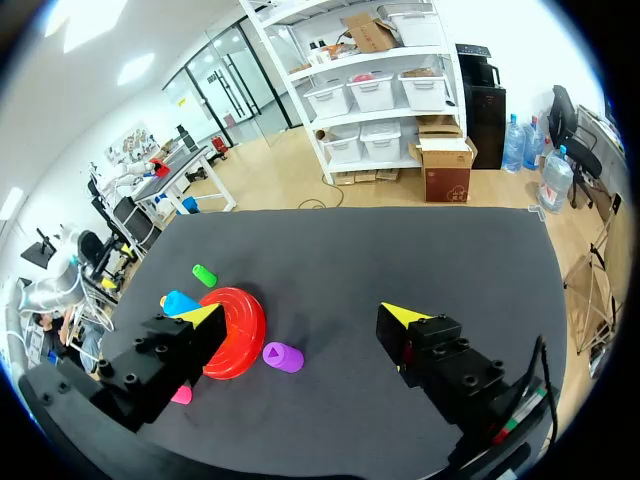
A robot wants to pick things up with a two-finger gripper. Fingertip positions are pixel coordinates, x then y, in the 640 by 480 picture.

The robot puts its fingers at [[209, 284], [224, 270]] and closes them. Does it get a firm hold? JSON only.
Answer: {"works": false, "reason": "misses"}

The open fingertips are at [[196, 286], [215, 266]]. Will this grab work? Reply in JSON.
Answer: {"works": true}

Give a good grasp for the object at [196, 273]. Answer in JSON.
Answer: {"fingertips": [[199, 285], [212, 268]]}

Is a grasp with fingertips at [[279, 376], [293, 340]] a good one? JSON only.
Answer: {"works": true}

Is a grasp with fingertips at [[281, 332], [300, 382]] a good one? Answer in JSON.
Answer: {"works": true}

